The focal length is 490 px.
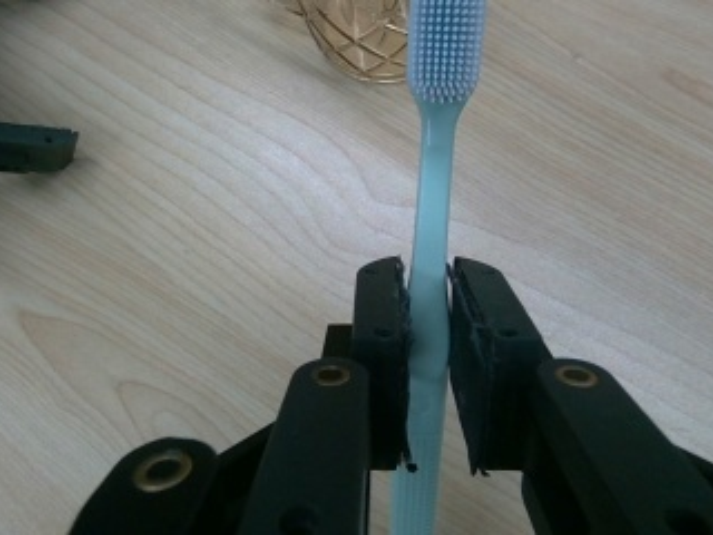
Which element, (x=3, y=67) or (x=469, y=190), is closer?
(x=469, y=190)

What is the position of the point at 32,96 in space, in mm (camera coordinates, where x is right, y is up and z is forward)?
(-153, 81, 238)

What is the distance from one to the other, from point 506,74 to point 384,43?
55 millimetres

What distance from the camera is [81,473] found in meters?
0.19

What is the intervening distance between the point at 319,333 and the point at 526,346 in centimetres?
12.3

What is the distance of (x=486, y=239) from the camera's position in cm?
18.6

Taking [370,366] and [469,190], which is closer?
[370,366]

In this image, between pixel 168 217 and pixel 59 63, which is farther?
pixel 59 63

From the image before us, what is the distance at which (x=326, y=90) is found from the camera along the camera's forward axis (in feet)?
0.69

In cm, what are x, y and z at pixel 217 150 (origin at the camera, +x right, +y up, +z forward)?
(-6.0, 5.1, 21.4)

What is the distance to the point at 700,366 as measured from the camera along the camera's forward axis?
164 mm

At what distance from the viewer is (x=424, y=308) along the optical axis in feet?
0.34

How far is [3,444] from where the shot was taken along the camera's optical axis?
0.653ft

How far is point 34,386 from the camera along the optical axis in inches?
7.97

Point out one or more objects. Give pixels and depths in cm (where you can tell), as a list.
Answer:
- toothbrush (433, 168): 10.7 cm
- amber glass mug (353, 39)

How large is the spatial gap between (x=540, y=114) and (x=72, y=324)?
0.21 m

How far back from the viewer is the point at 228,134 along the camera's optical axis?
0.21m

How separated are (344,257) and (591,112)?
0.12 metres
